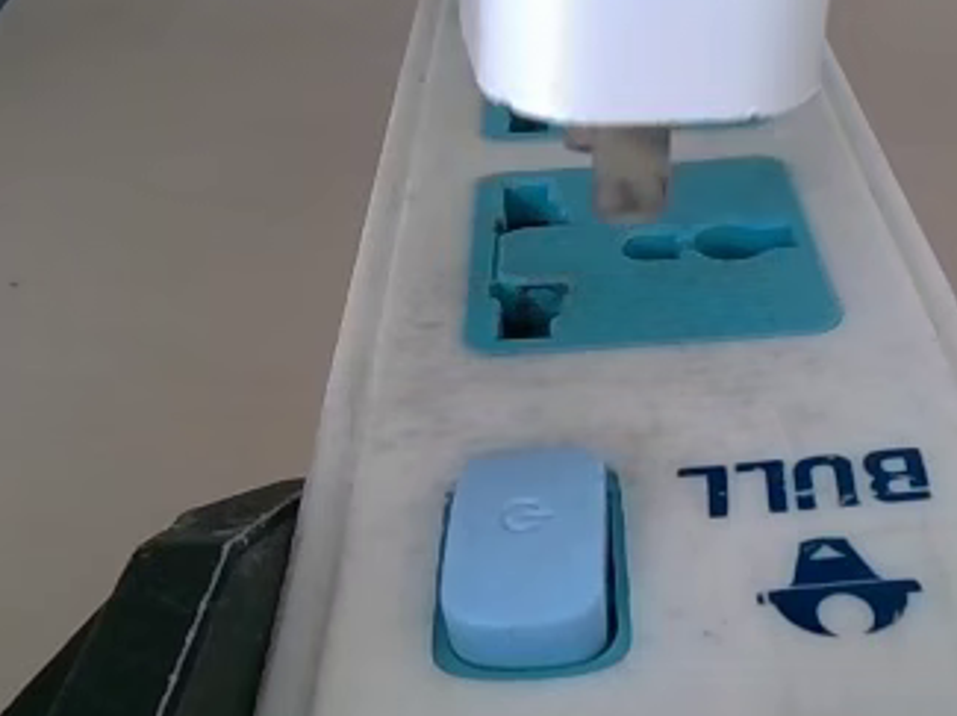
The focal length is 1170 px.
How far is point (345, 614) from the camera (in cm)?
7.5
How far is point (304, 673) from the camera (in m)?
0.073
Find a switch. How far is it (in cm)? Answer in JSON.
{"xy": [522, 590], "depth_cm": 7.2}
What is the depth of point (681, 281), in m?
0.104
